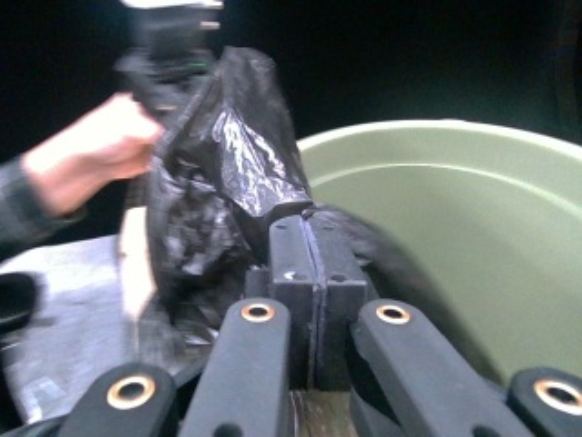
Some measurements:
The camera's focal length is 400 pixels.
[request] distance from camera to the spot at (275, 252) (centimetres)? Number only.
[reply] 8.9
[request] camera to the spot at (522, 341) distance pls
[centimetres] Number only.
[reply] 27.1
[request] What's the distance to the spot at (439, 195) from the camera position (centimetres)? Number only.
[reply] 29.5
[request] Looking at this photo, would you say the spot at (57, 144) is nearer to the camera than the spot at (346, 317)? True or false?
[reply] False
